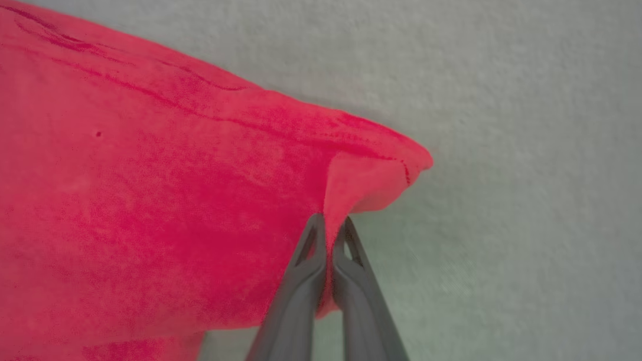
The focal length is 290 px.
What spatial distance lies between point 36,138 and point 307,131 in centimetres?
12.2

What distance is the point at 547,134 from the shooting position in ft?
0.596

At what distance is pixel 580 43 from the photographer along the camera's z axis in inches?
7.81

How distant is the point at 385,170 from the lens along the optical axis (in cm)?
13.7

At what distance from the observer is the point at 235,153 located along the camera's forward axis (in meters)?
0.138

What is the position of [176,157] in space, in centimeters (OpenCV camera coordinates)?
(-6.7, -1.1, 13.6)

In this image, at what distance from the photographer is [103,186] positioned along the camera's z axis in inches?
5.13

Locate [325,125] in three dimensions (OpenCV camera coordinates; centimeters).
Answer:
(0.2, -2.6, 14.1)

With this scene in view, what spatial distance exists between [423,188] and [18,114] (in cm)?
20.1

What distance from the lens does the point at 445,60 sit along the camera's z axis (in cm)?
17.5

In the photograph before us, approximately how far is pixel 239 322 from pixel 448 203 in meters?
0.122

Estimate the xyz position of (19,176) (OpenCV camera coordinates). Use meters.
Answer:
(-0.132, -0.002, 0.125)

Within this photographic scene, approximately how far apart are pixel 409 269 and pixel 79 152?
16.8 cm

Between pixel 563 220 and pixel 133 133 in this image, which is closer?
pixel 133 133

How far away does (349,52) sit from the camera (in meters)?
0.166

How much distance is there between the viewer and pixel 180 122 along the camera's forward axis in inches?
5.46

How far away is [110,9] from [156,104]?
0.069 m

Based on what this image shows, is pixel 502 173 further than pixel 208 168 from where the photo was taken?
Yes

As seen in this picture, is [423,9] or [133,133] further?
[423,9]

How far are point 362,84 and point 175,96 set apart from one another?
0.320 feet

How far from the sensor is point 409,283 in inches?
6.09
